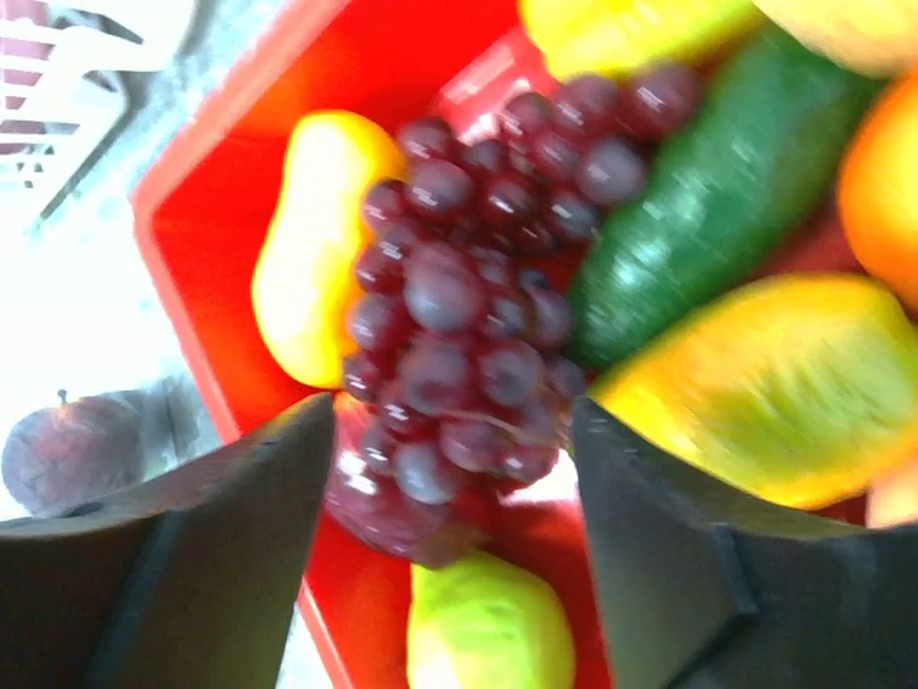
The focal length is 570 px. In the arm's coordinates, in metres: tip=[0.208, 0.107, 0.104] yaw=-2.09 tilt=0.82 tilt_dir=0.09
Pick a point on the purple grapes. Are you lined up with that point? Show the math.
Purple grapes: at (466, 325)
Where the gripper would land, going straight down: (466, 402)
Gap right in the picture ≈ -0.005 m
Gap up in the picture ≈ 0.020 m
Picture right, in the arm's axes = (cos(yaw), sin(yaw)) = (cos(-2.09), sin(-2.09)) = (-0.496, -0.868)
Picture up, in the arm's axes = (-sin(yaw), cos(yaw)) = (0.868, -0.496)
Move = gap right * picture right + gap up * picture up = -0.005 * (-0.496, -0.868) + 0.020 * (0.868, -0.496) = (0.020, -0.006) m
Target = tip + move = (0.208, 0.107) + (0.020, -0.006) = (0.228, 0.101) m
Length of the move = sqrt(0.020^2 + (-0.006)^2) = 0.021 m
Lined up (within 0.02 m)? 0.021 >= 0.02, so no
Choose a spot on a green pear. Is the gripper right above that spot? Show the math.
Green pear: at (486, 630)
Where the gripper would land, going straight down: (466, 402)
Gap right in the picture ≈ -0.011 m (measured parallel to the ground, though from here the point appears right of the landing spot)
Gap up in the picture ≈ -0.102 m
Picture right, in the arm's axes = (cos(yaw), sin(yaw)) = (cos(-2.09), sin(-2.09)) = (-0.496, -0.868)
Picture up, in the arm's axes = (-sin(yaw), cos(yaw)) = (0.868, -0.496)
Move = gap right * picture right + gap up * picture up = -0.011 * (-0.496, -0.868) + (-0.102) * (0.868, -0.496) = (-0.083, 0.060) m
Target = tip + move = (0.208, 0.107) + (-0.083, 0.060) = (0.125, 0.167) m
Length of the move = sqrt((-0.083)^2 + 0.060^2) = 0.102 m
Lined up (within 0.02 m)? 0.102 >= 0.02, so no
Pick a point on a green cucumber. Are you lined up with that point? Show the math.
Green cucumber: at (703, 214)
Where the gripper would land, going straight down: (466, 402)
Gap right in the picture ≈ 0.048 m
Gap up in the picture ≈ 0.051 m
Picture right, in the arm's axes = (cos(yaw), sin(yaw)) = (cos(-2.09), sin(-2.09)) = (-0.496, -0.868)
Picture up, in the arm's axes = (-sin(yaw), cos(yaw)) = (0.868, -0.496)
Move = gap right * picture right + gap up * picture up = 0.048 * (-0.496, -0.868) + 0.051 * (0.868, -0.496) = (0.020, -0.067) m
Target = tip + move = (0.208, 0.107) + (0.020, -0.067) = (0.228, 0.040) m
Length of the move = sqrt(0.020^2 + (-0.067)^2) = 0.070 m
Lined up (within 0.02 m)? 0.070 >= 0.02, so no
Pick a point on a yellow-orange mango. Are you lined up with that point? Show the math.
Yellow-orange mango: at (762, 389)
Where the gripper would land, going straight down: (466, 402)
Gap right in the picture ≈ 0.070 m
Gap up in the picture ≈ 0.008 m
Picture right, in the arm's axes = (cos(yaw), sin(yaw)) = (cos(-2.09), sin(-2.09)) = (-0.496, -0.868)
Picture up, in the arm's axes = (-sin(yaw), cos(yaw)) = (0.868, -0.496)
Move = gap right * picture right + gap up * picture up = 0.070 * (-0.496, -0.868) + 0.008 * (0.868, -0.496) = (-0.028, -0.065) m
Target = tip + move = (0.208, 0.107) + (-0.028, -0.065) = (0.180, 0.042) m
Length of the move = sqrt((-0.028)^2 + (-0.065)^2) = 0.071 m
Lined up (within 0.02 m)? 0.071 >= 0.02, so no
